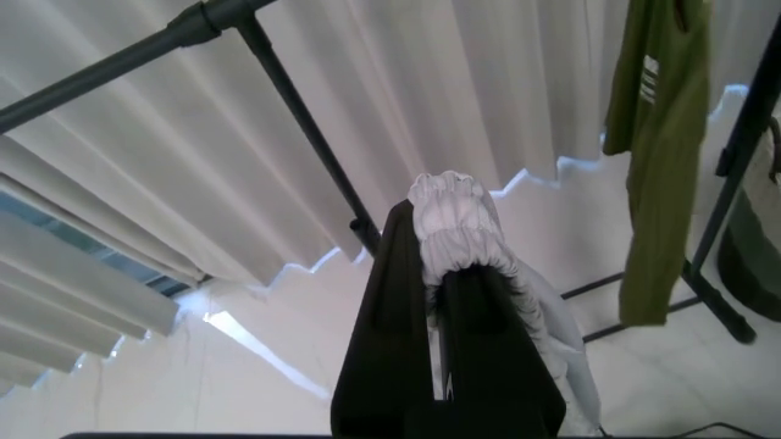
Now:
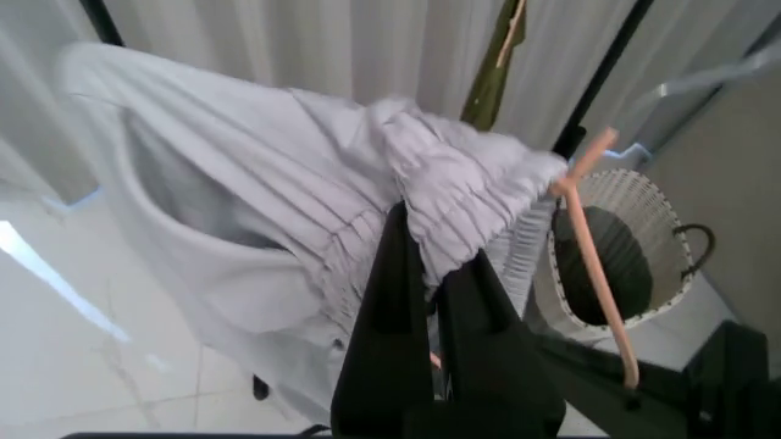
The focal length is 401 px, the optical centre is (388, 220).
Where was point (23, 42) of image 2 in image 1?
[220, 164]
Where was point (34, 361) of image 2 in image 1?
[271, 426]
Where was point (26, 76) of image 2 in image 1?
[223, 190]
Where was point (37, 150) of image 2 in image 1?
[237, 247]
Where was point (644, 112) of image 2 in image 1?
out of view
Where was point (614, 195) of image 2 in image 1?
out of view
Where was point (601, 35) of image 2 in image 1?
out of view
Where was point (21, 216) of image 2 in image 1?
[235, 304]
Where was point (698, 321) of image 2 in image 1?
out of view
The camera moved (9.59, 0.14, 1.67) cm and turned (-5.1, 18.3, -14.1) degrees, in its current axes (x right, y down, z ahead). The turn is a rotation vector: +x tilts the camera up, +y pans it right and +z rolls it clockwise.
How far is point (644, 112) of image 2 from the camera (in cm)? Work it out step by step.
Same point in image 1: out of view, so can't triangulate
Depth ≈ 170.6 cm
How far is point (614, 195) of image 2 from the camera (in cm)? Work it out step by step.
Same point in image 1: out of view, so can't triangulate
Depth ≈ 122.0 cm
